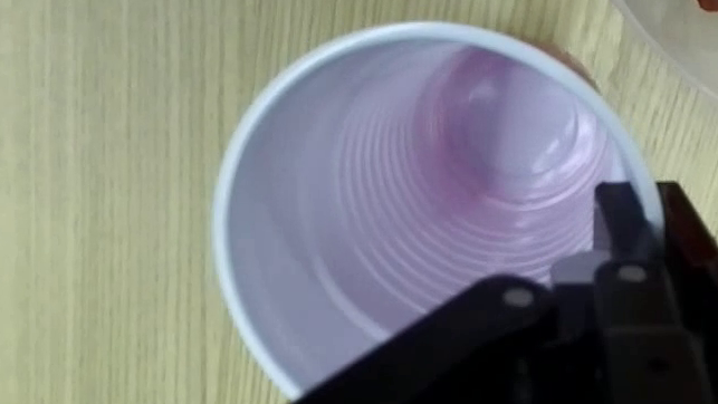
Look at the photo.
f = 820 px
### Would the surface at 321,310 be more than 40 cm from the camera in this shot?
Nope

### Would the surface at 204,80 be more than 60 cm from the camera in this shot?
Nope

### Would the surface at 74,103 be more than 70 cm from the camera in this shot?
Nope

### Would the surface at 638,213 be more than 30 cm from the camera in this shot?
Nope

### Would the surface at 573,286 be more than 20 cm from the camera in this shot?
Nope

